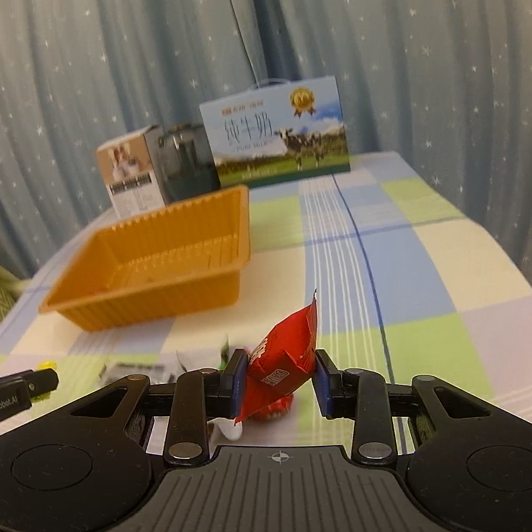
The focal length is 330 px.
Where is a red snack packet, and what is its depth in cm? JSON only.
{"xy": [281, 363], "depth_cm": 12.4}
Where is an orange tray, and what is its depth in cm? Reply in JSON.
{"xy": [173, 260], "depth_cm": 46.1}
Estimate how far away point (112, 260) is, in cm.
47.7
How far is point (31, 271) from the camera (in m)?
1.128
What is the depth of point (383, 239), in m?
0.395
